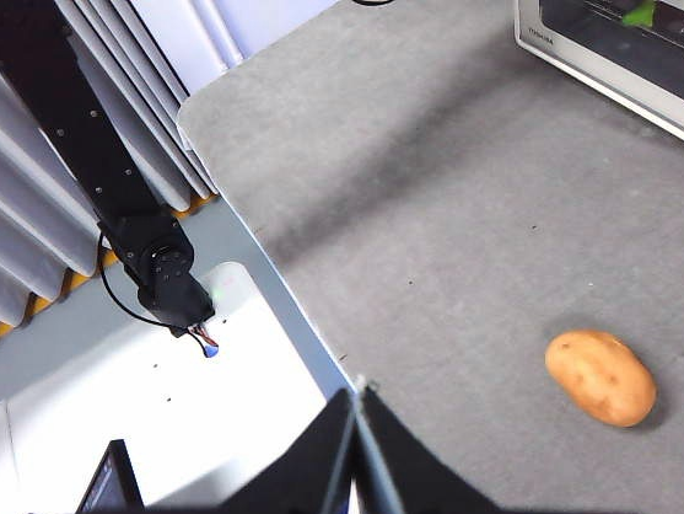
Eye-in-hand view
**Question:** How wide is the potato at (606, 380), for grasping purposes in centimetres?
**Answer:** roughly 6.1cm

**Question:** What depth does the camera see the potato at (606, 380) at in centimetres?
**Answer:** 44.0cm.

